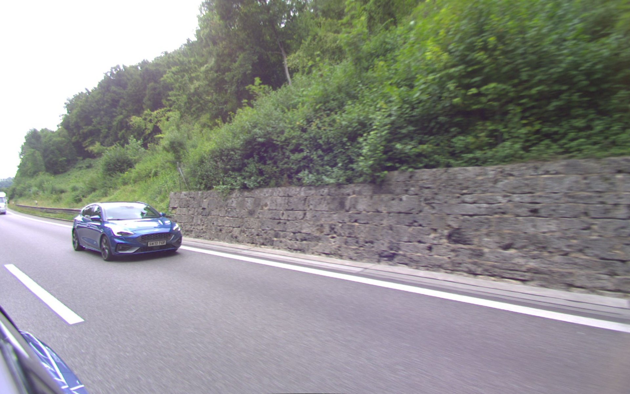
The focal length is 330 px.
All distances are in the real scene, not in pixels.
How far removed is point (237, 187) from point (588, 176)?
348 inches

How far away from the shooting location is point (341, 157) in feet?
27.7

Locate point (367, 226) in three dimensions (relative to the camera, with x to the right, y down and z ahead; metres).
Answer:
(1.27, 0.65, 7.32)

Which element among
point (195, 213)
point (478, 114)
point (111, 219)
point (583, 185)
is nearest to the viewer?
point (583, 185)

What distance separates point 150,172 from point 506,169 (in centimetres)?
2600

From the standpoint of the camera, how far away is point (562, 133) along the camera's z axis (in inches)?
231

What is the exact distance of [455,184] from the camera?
252 inches

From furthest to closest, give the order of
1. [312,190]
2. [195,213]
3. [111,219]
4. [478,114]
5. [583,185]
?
[195,213]
[111,219]
[312,190]
[478,114]
[583,185]

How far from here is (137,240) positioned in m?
9.48

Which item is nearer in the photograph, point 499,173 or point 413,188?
point 499,173

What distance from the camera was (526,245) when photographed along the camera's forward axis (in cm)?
528

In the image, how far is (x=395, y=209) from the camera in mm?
6956

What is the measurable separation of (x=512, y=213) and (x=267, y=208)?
20.3 ft

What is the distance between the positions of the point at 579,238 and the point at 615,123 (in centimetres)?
193

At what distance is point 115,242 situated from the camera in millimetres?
9177

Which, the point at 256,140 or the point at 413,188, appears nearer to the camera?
the point at 413,188

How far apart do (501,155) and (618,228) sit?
6.58 feet

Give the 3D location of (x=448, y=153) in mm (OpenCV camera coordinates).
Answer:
(2877, -856, 6799)

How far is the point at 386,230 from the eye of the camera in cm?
696

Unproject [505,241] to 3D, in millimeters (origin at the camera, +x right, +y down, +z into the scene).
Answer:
(3260, 744, 5475)

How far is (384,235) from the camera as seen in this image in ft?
22.7

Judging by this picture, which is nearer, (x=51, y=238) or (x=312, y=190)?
(x=312, y=190)

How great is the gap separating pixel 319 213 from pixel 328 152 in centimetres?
178
